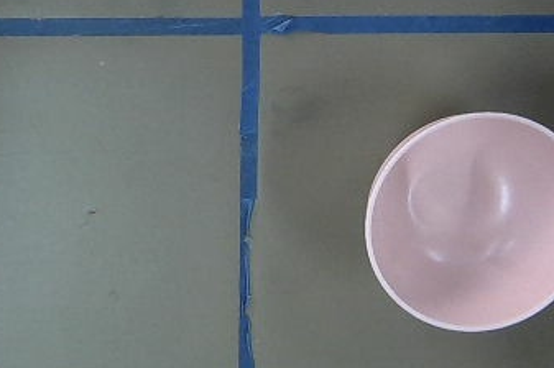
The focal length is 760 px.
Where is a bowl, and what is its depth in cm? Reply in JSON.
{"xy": [479, 222], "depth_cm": 44.9}
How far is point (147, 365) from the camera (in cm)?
46.8
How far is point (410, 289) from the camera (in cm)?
42.0
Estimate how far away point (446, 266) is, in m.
0.446
